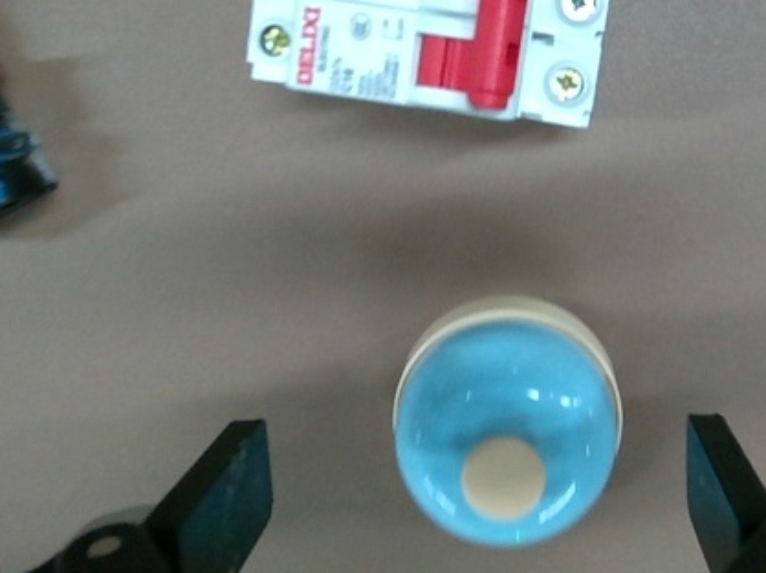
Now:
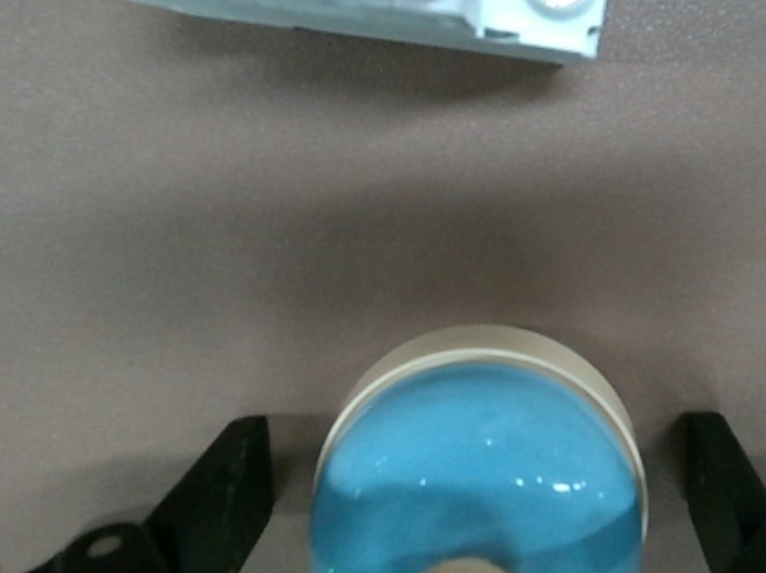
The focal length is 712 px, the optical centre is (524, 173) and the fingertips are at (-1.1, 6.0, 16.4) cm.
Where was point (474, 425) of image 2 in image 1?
[506, 359]
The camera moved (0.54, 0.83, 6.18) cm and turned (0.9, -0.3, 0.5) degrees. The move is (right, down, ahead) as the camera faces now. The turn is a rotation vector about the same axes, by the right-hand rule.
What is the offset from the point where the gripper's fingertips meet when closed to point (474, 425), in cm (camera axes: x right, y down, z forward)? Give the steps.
Match in image 1: (506, 359)
Lens distortion: small
With the camera's turn undone = (506, 359) rotated by (-0.9, 0.3, -0.5) degrees = (511, 371)
Shift in y = 371 - 425 = -54 px
Pixels from centre = 371 - 173 = 198 px
Depth = (focal length * move down - pixels from centre * move ahead) / shift = (712 * 0.83 - 198 * 6.18) / (-54) = (590.96 - 1223.64) / (-54) = -632.68 / (-54) = 11.7 cm
Right of the camera = (x - centre x) * depth / focal length = (474 - 524) * 11.7 / 712 = -0.8 cm
Down from the camera = (y - centre y) * depth / focal length = (425 - 173) * 11.7 / 712 = 4.1 cm
From the fingertips = (right, down, depth) - fingertips = (-0.8, 4.1, 11.7) - (-1.1, 6.0, 16.4) = (0.3, -1.9, -4.7) cm
Between the fingers? no
